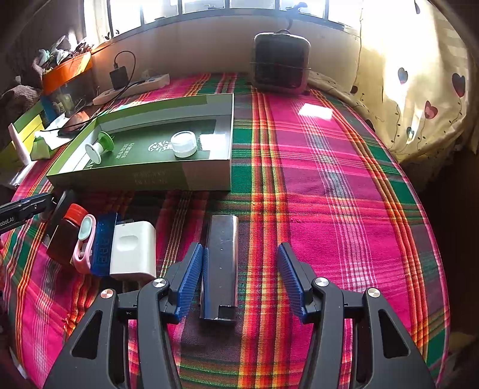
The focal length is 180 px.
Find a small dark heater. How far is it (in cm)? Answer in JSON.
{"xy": [280, 64], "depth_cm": 27.5}
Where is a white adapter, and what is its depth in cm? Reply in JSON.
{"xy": [133, 250], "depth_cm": 10.6}
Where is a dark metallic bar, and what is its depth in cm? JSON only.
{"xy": [221, 266], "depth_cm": 10.7}
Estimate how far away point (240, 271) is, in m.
0.12
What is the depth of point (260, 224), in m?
0.14
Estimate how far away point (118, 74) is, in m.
0.35
